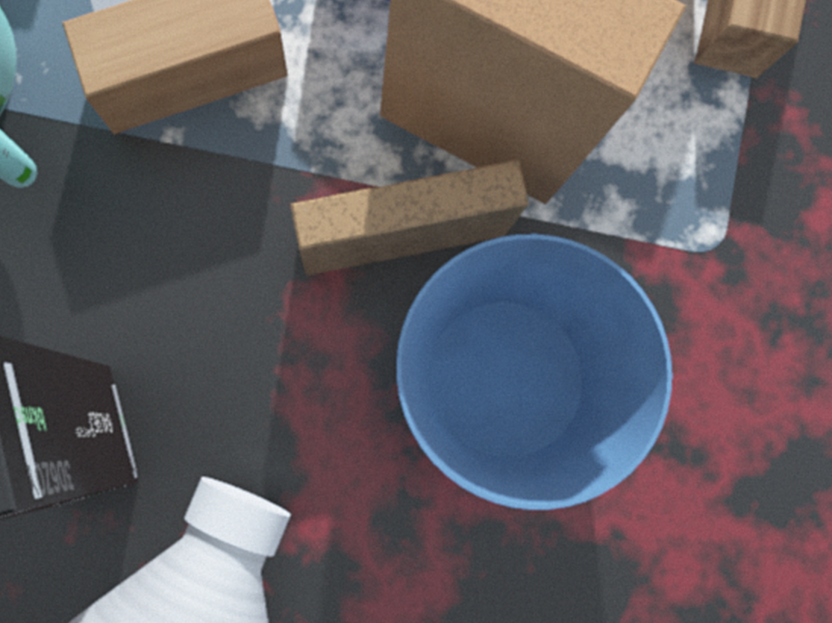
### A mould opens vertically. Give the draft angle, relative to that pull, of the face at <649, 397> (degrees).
10

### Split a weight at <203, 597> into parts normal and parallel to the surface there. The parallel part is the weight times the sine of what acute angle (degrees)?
32

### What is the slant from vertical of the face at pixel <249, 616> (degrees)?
31

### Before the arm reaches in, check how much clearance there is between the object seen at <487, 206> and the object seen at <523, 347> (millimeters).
11

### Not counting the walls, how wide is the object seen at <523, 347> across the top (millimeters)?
77

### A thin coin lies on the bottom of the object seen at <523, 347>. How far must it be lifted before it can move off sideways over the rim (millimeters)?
57

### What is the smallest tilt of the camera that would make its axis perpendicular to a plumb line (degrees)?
83

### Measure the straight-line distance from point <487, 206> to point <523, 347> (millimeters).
64

